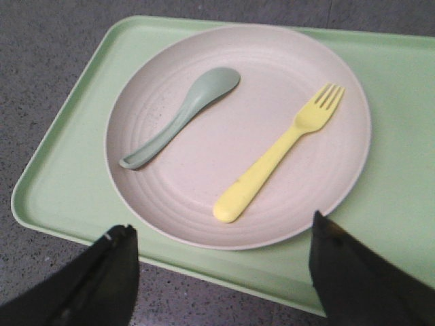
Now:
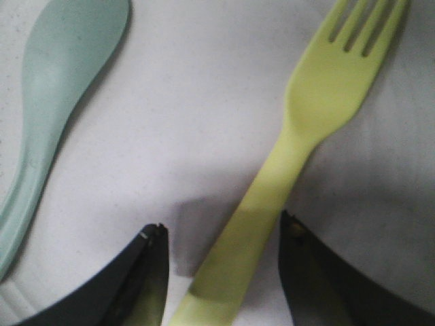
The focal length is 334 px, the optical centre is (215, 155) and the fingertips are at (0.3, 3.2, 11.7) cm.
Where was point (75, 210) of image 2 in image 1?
[187, 146]
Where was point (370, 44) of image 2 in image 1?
[329, 106]
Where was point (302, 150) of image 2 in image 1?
[297, 134]
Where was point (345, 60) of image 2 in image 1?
[319, 110]
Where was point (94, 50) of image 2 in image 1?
[221, 88]
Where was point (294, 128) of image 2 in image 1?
[295, 126]
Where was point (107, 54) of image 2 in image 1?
[225, 91]
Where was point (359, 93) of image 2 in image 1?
[323, 121]
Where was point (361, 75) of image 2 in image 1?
[324, 115]
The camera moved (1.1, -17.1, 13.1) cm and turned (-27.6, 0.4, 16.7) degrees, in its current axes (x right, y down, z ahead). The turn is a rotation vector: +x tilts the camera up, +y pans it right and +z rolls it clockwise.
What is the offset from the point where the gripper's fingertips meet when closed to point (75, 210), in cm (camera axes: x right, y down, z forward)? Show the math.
Same point in image 1: (187, 146)
Lens distortion: small
Without the rotation = (187, 146) rotated by (27.6, -0.4, -16.7) degrees = (153, -18)
Disparity in y = -18 - 210 = -228 px
Pixels from centre = -18 - 155 = -173 px
Depth = (focal length × move down - pixels from centre × move ahead) / disparity = (334 × (-17.1) - (-173) × 13.1) / (-228) = (-5711.4 - (-2266.3)) / (-228) = -3445.1 / (-228) = 15.1 cm
Right of the camera = (x - centre x) × depth / focal length = (75 - 215) × 15.1 / 334 = -6.3 cm
Down from the camera = (y - centre y) × depth / focal length = (210 - 155) × 15.1 / 334 = 2.5 cm
From the fingertips = (right, down, depth) - fingertips = (-6.3, 2.5, 15.1) - (0.3, 3.2, 11.7) = (-6.6, -0.7, 3.4) cm
Between the fingers? no
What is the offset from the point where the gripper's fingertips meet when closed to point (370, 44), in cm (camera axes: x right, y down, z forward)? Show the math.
Same point in image 1: (329, 106)
Lens distortion: small
Without the rotation = (329, 106) rotated by (27.6, -0.4, -16.7) degrees = (304, -127)
Disparity in y = -127 - 44 = -171 px
Pixels from centre = -127 - 155 = -282 px
Depth = (focal length × move down - pixels from centre × move ahead) / disparity = (334 × (-17.1) - (-282) × 13.1) / (-171) = (-5711.4 - (-3694.2)) / (-171) = -2017.2 / (-171) = 11.8 cm
Right of the camera = (x - centre x) × depth / focal length = (370 - 215) × 11.8 / 334 = 5.5 cm
Down from the camera = (y - centre y) × depth / focal length = (44 - 155) × 11.8 / 334 = -3.9 cm
From the fingertips = (right, down, depth) - fingertips = (5.5, -3.9, 11.8) - (0.3, 3.2, 11.7) = (5.2, -7.1, 0.1) cm
Between the fingers? no
